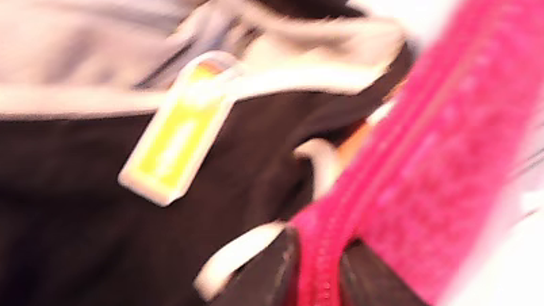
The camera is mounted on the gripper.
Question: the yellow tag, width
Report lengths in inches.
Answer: 1.6

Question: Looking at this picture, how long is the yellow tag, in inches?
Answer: 4.4

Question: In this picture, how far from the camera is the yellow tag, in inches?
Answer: 15.0

